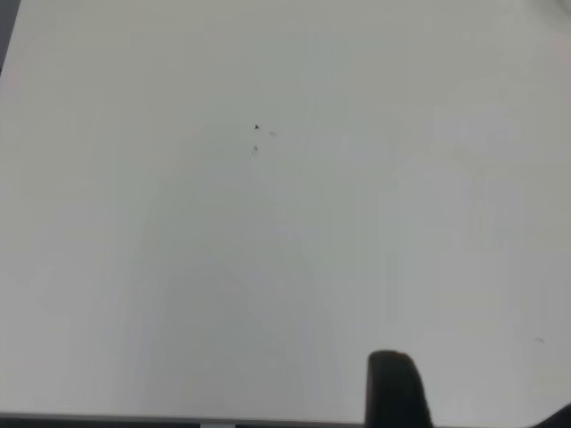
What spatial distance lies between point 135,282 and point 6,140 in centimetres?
17.2

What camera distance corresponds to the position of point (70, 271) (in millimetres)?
513

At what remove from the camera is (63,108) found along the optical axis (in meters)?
0.59

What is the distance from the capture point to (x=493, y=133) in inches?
22.10

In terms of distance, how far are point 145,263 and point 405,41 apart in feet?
0.96

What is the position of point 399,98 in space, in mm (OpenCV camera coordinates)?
(94, -94, 581)

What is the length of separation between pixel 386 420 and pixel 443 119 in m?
0.50

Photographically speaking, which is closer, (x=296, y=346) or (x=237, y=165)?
(x=296, y=346)

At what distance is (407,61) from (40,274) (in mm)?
342

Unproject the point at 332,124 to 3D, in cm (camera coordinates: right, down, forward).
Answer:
(3.8, -7.3, 57.0)

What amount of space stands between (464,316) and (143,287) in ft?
0.75

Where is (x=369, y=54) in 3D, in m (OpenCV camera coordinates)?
(0.071, -0.136, 0.604)

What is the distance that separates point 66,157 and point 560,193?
1.255 feet

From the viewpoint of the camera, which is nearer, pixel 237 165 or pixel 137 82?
pixel 237 165

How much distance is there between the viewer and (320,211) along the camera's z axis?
0.53 m

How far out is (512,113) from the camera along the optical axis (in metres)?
0.57

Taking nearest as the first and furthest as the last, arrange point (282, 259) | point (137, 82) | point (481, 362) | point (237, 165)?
point (481, 362), point (282, 259), point (237, 165), point (137, 82)

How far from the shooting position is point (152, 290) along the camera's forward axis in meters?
0.50

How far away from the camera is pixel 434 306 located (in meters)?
0.49

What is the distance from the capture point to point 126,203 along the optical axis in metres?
0.54

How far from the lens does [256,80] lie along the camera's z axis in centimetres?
59.5

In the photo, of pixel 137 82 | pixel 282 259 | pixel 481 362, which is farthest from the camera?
pixel 137 82
